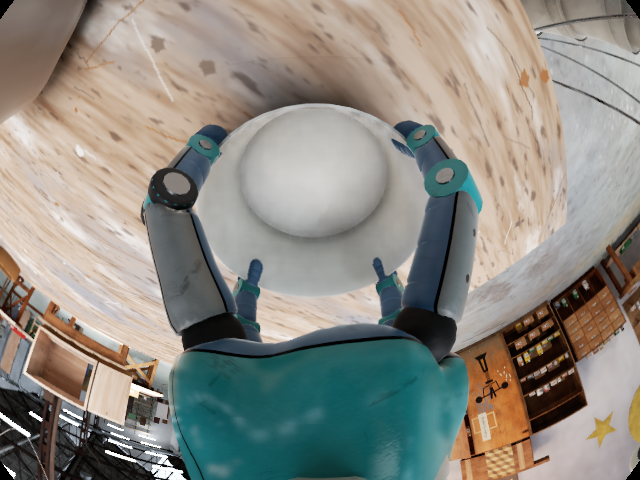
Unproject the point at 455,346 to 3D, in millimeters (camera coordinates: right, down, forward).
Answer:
(2340, 1839, 3290)

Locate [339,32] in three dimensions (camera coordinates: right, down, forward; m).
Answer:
(0.011, -0.113, 0.092)

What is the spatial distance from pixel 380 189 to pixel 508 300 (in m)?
3.33

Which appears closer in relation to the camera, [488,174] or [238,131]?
[238,131]

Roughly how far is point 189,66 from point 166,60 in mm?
18

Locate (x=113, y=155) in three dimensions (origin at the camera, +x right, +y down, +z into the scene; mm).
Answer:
(-164, -67, 126)

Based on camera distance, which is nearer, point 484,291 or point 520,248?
point 520,248

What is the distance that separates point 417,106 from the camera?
123 mm

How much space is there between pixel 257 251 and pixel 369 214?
8.4 centimetres

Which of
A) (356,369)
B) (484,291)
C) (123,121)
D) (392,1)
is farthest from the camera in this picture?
(484,291)

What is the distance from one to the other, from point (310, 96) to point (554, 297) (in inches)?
200.47

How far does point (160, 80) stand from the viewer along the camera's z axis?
0.322 ft

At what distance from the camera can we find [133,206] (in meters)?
0.16

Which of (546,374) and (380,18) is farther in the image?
(546,374)

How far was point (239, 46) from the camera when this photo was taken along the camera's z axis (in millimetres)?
94

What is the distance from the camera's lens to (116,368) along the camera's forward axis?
59.18 inches

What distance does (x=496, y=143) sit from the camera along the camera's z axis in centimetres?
13.6

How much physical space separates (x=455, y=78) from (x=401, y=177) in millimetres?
80

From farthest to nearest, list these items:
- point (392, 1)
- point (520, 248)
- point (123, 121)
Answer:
1. point (520, 248)
2. point (123, 121)
3. point (392, 1)

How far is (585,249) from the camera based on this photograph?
1.74m

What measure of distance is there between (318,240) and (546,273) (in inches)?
134.82

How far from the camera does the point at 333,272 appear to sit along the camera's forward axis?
0.535 feet

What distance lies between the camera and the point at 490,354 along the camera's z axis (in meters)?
3.03
